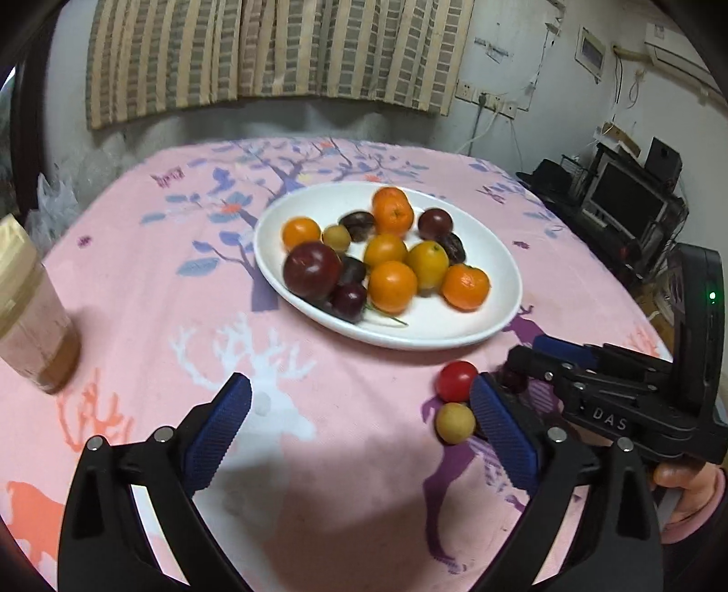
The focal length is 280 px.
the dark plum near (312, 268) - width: 35 mm
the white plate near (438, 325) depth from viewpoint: 217 mm
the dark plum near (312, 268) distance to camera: 168 mm
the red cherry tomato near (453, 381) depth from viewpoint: 165 mm
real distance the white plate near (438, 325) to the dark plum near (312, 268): 111 mm
